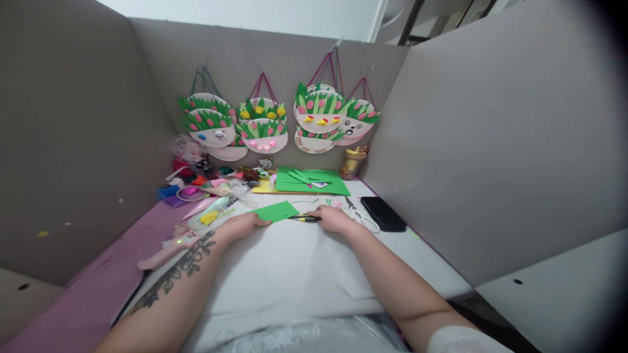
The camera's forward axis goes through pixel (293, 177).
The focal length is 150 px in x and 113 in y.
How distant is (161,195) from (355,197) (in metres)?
0.670

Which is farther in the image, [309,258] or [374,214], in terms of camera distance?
[374,214]

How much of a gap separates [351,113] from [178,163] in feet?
2.229

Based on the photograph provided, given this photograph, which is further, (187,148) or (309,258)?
(187,148)

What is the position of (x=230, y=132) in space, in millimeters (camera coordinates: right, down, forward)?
(-228, -214, 555)

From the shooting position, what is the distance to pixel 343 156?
707mm

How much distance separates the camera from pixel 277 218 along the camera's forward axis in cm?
46.8

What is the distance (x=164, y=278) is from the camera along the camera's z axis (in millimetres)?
244

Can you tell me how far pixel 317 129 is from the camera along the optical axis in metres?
0.562

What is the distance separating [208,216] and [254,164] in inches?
14.05

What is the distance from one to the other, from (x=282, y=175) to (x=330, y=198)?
235mm

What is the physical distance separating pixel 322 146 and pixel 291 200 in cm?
30.7

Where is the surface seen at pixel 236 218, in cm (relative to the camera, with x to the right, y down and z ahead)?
(-14.0, 13.6, 37.6)

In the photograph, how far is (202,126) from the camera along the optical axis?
0.554 metres

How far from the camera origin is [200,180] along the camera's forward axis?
1.911ft

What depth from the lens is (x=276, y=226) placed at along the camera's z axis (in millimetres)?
438

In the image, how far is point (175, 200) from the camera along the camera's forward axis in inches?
19.77

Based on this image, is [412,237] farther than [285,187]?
No

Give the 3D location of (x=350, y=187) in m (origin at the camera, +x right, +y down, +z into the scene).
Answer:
(0.246, 0.064, 0.676)

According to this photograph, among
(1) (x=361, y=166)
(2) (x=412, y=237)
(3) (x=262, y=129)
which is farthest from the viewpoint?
(1) (x=361, y=166)

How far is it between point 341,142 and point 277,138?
26.4 cm

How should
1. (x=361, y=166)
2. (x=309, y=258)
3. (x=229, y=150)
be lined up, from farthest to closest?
(x=361, y=166) > (x=229, y=150) > (x=309, y=258)

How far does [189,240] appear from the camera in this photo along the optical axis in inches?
14.14
